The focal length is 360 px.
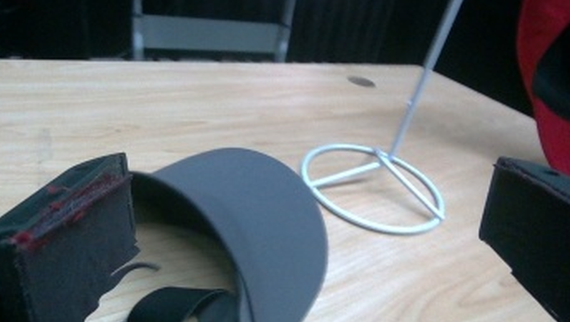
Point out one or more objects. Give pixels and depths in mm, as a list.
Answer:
- visor [254,223]: 231 mm

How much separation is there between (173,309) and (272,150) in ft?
0.708

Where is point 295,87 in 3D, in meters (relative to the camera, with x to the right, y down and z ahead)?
(0.016, -0.111, 0.544)

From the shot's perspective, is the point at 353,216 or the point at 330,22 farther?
the point at 330,22

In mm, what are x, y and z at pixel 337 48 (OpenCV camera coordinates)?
(379, -819, 2636)

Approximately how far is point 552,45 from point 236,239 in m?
0.392

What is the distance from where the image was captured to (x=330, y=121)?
461 millimetres

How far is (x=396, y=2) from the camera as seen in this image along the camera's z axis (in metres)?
1.558

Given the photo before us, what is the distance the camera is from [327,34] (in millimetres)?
2536

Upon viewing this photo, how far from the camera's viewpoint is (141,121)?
372 millimetres

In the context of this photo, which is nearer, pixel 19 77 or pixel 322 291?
pixel 322 291

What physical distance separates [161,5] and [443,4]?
4.404 ft

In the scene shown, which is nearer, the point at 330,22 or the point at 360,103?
the point at 360,103

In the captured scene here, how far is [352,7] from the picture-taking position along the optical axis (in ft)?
8.102

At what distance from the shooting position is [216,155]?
0.288 meters

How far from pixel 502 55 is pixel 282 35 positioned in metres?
1.037

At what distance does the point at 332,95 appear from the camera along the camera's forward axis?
545 mm

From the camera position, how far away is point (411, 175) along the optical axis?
0.386 meters
